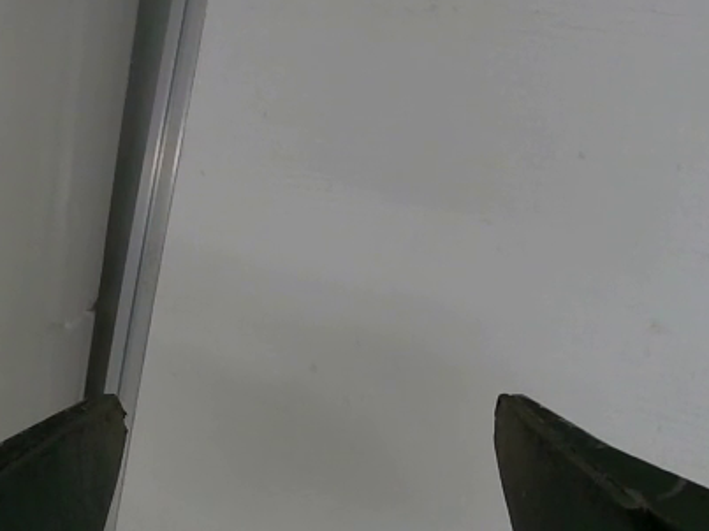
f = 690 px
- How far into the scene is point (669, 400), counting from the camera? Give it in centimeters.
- 27.6 cm, roughly.
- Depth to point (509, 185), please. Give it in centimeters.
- Maybe 30.7 cm.
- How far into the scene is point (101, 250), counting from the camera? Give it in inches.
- 17.9 in.
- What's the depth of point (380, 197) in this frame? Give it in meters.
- About 0.330 m.
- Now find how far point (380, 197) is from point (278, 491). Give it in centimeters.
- Approximately 15.5 cm.
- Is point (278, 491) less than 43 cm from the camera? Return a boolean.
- true
